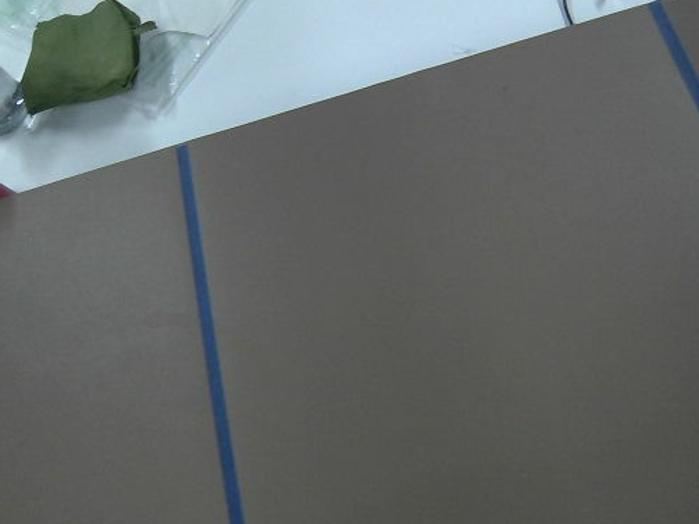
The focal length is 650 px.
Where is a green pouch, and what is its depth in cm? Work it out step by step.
Position in the image: (85, 54)
Endpoints: (24, 75), (138, 38)
Size in the image = sqrt((138 - 24)^2 + (75 - 38)^2) = 120 px
Real size: about 10.8 cm
Distance = focal length * real size / size in the image = 650 * 10.8 / 120 = 58.5 cm
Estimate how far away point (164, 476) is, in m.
0.42
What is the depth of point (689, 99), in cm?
45.4
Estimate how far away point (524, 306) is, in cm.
42.5
